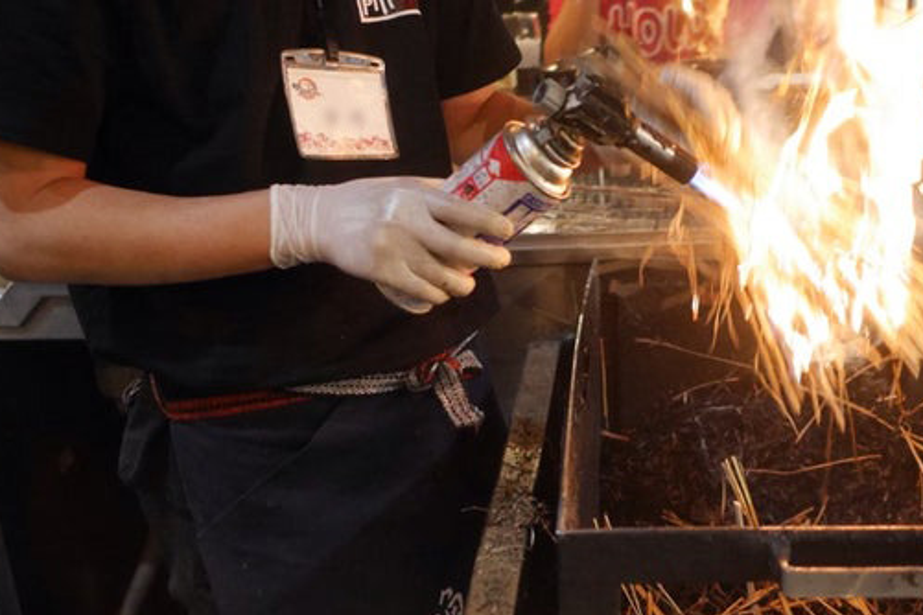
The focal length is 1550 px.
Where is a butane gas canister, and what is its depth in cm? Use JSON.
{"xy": [513, 179], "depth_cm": 106.5}
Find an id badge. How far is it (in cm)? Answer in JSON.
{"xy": [338, 105], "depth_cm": 127.5}
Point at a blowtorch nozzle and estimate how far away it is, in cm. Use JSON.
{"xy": [610, 120], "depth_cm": 106.4}
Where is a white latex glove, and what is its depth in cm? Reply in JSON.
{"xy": [389, 236], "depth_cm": 112.7}
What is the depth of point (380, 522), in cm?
135.9
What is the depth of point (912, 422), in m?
1.467
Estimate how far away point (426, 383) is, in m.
1.379
